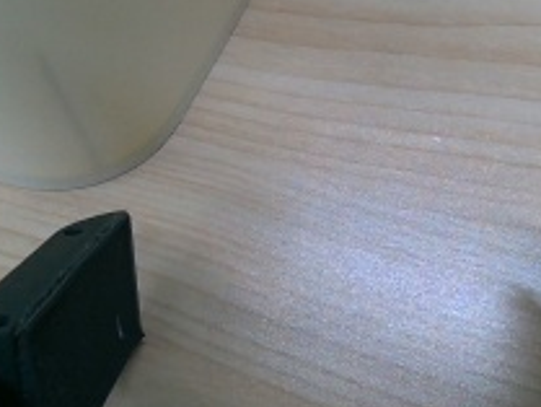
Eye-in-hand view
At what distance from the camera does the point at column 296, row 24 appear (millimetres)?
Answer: 140 millimetres
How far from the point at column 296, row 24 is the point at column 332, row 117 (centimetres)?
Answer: 3.0 centimetres
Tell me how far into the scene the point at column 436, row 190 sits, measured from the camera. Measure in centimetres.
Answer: 11.5 centimetres
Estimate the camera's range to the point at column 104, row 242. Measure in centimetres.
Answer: 7.9 centimetres
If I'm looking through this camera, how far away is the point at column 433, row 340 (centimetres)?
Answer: 10.0 centimetres
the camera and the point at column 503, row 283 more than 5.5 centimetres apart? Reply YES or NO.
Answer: YES
